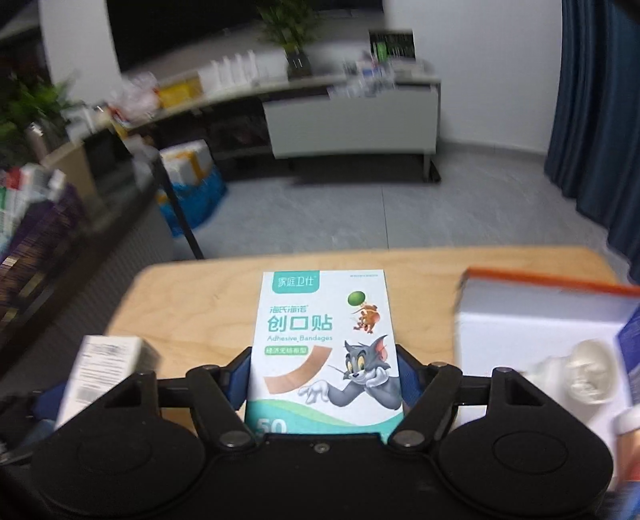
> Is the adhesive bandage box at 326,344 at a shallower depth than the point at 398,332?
Yes.
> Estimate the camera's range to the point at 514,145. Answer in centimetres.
123 cm.
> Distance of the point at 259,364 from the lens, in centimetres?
12 cm.
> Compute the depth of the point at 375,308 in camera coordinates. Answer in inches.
5 in.
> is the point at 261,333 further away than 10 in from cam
No.
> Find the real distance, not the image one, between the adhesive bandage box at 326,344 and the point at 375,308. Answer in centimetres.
3 cm.
